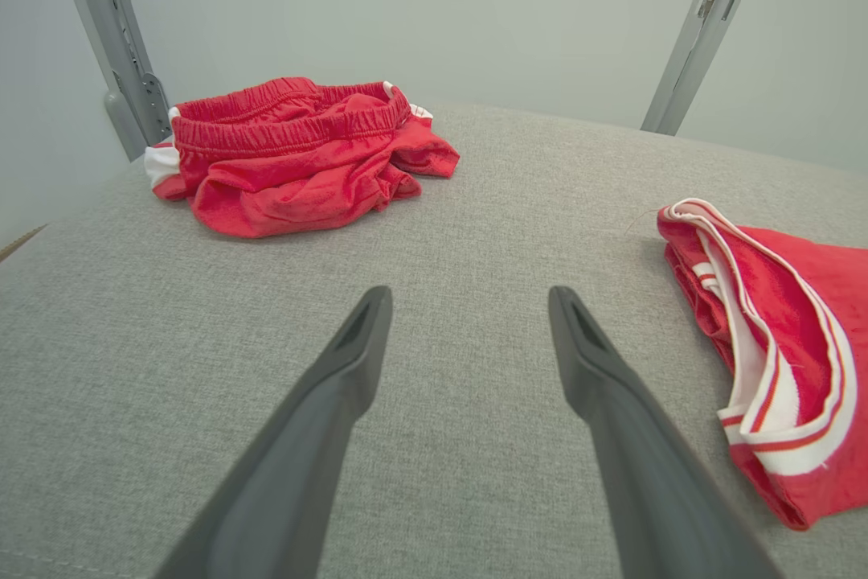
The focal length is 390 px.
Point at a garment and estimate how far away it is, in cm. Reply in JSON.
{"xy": [292, 151], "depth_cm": 24.3}
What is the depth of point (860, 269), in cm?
24.5
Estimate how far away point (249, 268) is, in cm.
22.5
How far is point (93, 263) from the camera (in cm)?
22.2
